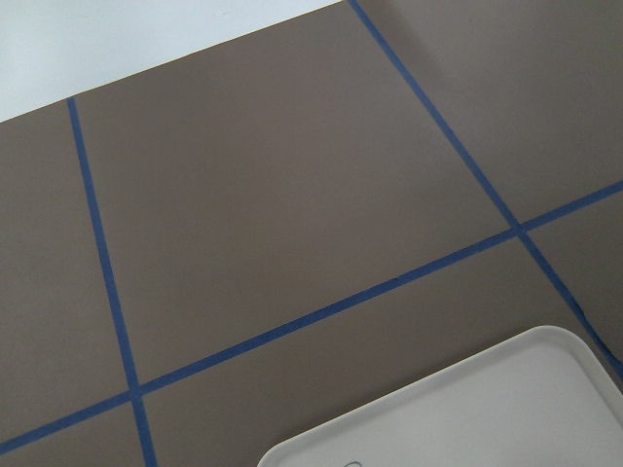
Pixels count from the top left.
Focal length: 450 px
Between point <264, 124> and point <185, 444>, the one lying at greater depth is point <264, 124>.
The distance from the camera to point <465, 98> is 0.53 meters.
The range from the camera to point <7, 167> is 0.54 meters.
